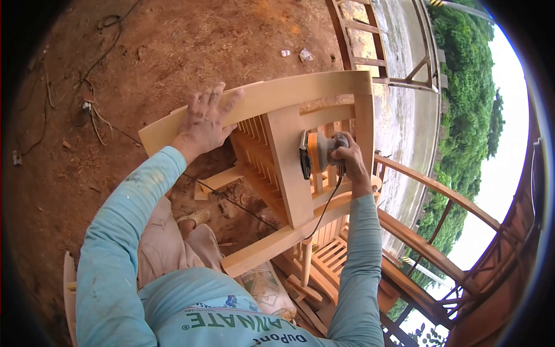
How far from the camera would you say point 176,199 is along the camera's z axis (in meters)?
1.15

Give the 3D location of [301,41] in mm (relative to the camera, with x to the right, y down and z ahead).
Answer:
(236, -1196, 1137)

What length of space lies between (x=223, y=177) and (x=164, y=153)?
3.290 feet

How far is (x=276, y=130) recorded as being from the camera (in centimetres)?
46.8

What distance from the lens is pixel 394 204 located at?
13.438 ft

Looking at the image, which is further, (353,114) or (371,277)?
(353,114)

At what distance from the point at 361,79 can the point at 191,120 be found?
1.575 ft

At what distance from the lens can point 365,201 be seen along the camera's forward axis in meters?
0.40

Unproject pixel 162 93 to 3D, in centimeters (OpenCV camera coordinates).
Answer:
(-69.6, -55.9, 84.9)

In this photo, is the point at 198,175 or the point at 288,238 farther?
the point at 198,175

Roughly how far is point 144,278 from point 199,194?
0.91m

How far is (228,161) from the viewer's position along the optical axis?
50.18 inches

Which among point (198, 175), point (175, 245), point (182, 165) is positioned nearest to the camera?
point (182, 165)

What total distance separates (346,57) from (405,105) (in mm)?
3029

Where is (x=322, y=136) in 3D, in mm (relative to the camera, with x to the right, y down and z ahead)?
(129, -124, 456)

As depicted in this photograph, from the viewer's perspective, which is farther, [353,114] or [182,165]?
[353,114]

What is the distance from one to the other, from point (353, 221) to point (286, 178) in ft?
0.78

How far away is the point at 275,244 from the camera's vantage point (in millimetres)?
655

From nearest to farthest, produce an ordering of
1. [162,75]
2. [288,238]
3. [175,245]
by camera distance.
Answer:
[175,245] → [288,238] → [162,75]

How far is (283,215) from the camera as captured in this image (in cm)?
76.5

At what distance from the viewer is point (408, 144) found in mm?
3400

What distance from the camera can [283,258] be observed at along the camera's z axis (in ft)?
5.42

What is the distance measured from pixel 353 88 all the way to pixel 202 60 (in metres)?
0.95
